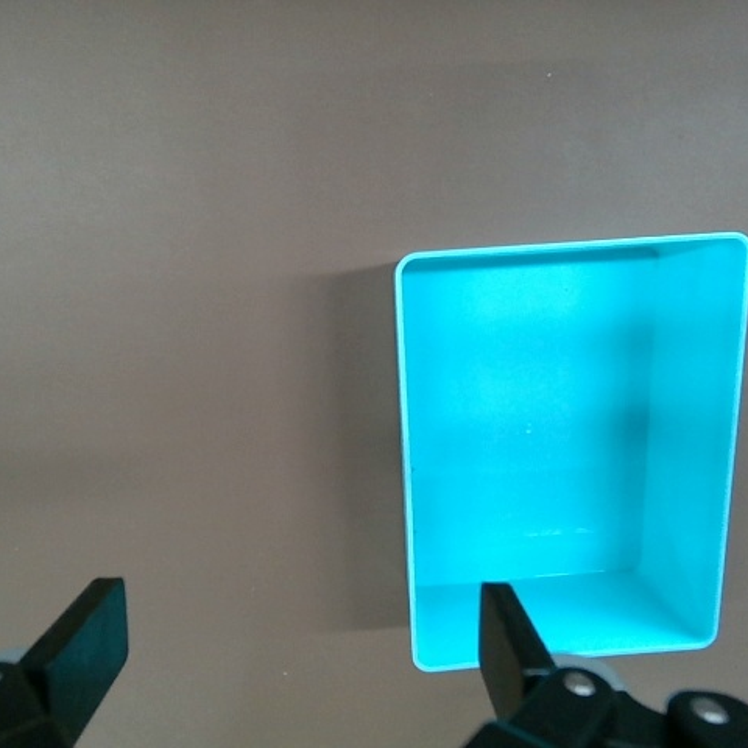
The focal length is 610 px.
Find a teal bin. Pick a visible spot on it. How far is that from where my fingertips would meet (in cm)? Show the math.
Where the fingertips would meet: at (308, 596), depth ≈ 16.4 cm
Teal bin: at (571, 373), depth ≈ 51.9 cm
Forward = object depth − fingertip depth = 51.9 − 16.4 = 35.5 cm
Right of the fingertips ≈ 20.3 cm
Down from the fingertips ≈ -6.3 cm
Straight-line distance = √(forward² + right² + down²) = √(35.5² + 20.3² + (-6.3)²) = 41.4 cm
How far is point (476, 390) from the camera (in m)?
0.519
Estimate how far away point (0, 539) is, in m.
0.531
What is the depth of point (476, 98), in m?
0.467
